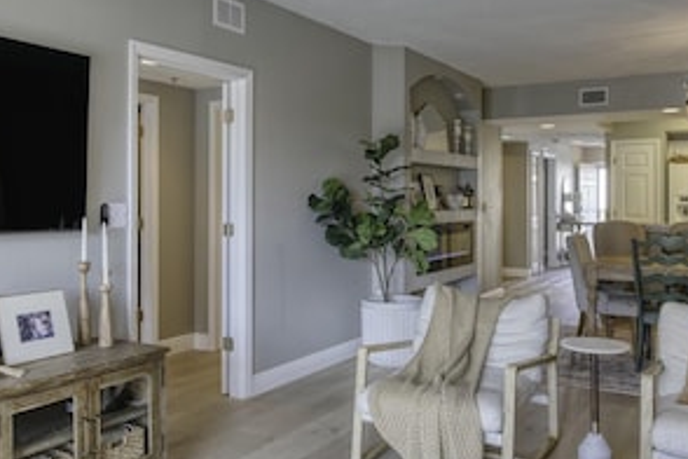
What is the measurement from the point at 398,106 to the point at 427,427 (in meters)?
3.34

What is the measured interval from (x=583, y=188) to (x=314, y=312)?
34.7 ft

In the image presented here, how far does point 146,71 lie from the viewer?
4.39 meters

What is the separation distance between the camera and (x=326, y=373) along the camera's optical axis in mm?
5194

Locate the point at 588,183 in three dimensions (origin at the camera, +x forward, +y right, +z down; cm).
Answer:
(1447, 495, -96)

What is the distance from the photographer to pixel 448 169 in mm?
7208

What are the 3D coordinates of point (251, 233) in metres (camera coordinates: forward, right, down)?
(4.54, -0.61, 0.02)

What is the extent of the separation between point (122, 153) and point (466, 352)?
79.1 inches

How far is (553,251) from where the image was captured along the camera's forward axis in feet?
42.4

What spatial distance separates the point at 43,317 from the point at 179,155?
2.77 metres

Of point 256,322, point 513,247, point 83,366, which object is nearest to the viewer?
point 83,366

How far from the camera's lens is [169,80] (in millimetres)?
5140

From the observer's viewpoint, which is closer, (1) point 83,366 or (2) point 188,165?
(1) point 83,366

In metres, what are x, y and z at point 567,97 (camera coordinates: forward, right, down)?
(7.52, 2.37, -1.42)

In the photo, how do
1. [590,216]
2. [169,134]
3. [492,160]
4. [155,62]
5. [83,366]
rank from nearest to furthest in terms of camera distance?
[83,366] < [155,62] < [169,134] < [492,160] < [590,216]

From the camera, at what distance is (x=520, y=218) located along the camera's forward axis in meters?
11.7

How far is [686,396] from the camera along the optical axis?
308cm

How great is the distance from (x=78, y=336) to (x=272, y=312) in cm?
175

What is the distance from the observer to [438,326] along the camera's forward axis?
3573 millimetres

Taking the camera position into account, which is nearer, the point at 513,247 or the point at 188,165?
the point at 188,165

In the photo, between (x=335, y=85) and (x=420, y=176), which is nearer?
(x=335, y=85)

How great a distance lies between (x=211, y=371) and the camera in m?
5.14

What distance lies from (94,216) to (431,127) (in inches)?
176
